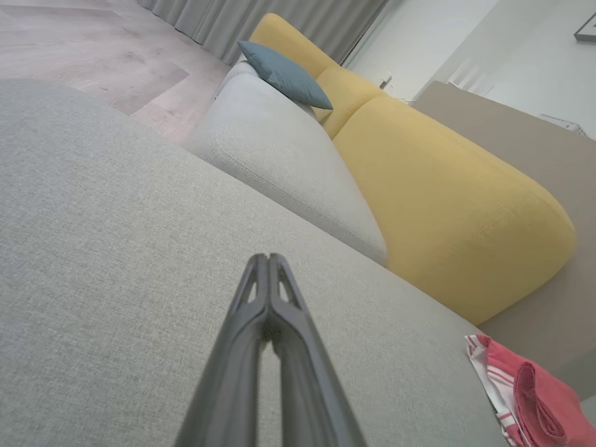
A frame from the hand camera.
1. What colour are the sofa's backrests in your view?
The backrests are yellow.
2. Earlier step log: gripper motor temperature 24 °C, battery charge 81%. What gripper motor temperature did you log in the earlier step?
The gripper motor temperature was logged as 24 °C.
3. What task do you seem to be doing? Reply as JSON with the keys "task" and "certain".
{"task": "possibly picking up or tidying the fabric item on the sofa", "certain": false}
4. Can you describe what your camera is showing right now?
My gripper is over a light grey padded surface, with yellow backrests and a cushion further back and a piece of folded fabric off to the right.
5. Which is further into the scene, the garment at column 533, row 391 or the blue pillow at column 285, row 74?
the blue pillow
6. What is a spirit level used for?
A spirit level is used to check whether a surface is perfectly horizontal or vertical.
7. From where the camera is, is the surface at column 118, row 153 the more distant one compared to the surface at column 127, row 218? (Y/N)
Y
